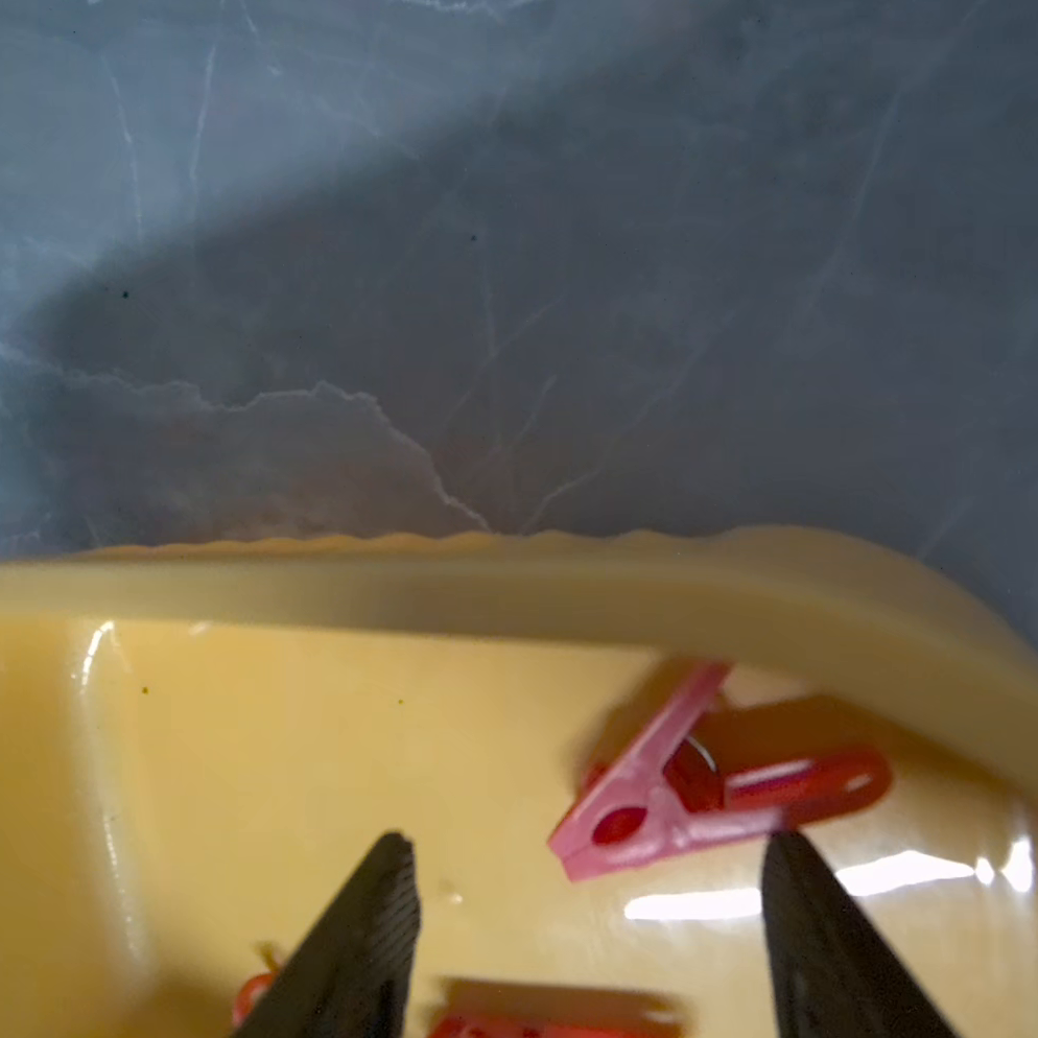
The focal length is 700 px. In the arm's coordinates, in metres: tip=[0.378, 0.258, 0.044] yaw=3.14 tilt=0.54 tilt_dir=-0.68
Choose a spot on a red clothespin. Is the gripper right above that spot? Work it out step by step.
Red clothespin: at (660, 806)
Where the gripper would land: (631, 783)
Error right in the image ≈ 0.005 m
Error up in the image ≈ -0.003 m
Image right, in the arm's axes = (cos(yaw), sin(yaw)) = (cos(3.14), sin(3.14)) = (-1.000, 0.002)
Image up, in the arm's axes = (-sin(yaw), cos(yaw)) = (-0.002, -1.000)
Move = error right * image right + error up * image up = 0.005 * (-1.000, 0.002) + (-0.003) * (-0.002, -1.000) = (-0.005, 0.003) m
New position = tip + move = (0.378, 0.258) + (-0.005, 0.003) = (0.373, 0.261) m
Distance to move = sqrt((-0.005)^2 + 0.003^2) = 0.006 m
Lined up (within 0.02 m)? 0.006 < 0.02, so yes
